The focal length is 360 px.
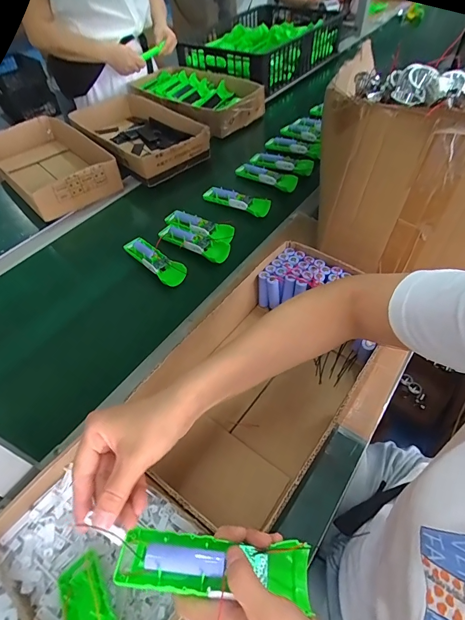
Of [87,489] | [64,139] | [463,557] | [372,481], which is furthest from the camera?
[64,139]

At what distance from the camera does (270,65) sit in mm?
992

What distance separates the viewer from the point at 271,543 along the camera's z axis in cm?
31.2

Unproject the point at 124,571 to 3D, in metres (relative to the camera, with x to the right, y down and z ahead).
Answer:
(-0.091, 0.221, 0.301)

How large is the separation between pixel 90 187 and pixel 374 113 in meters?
0.593

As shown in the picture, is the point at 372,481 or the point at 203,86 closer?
the point at 372,481

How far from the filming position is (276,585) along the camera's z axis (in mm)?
310

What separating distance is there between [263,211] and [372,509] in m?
0.565

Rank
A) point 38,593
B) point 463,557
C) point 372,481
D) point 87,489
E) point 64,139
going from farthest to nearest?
point 64,139 > point 372,481 > point 38,593 > point 87,489 > point 463,557

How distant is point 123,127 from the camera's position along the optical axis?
3.343 feet

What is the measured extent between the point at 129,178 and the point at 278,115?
1.786ft

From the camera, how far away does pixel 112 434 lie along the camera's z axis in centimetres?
31.0

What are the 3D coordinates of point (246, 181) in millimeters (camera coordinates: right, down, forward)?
(34, -319, 887)

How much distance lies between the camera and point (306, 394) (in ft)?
1.705

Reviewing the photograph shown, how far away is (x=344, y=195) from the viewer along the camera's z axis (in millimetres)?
568

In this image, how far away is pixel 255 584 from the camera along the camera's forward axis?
0.267 metres

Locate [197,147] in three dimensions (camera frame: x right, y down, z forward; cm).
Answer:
(-8.3, -38.5, 84.5)

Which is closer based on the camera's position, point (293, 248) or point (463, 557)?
point (463, 557)

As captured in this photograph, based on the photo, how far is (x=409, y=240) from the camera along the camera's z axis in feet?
1.803

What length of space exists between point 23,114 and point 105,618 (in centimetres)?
276.4

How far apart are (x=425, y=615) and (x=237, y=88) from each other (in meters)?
1.098

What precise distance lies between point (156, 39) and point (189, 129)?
32.5cm

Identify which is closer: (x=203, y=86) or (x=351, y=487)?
(x=351, y=487)
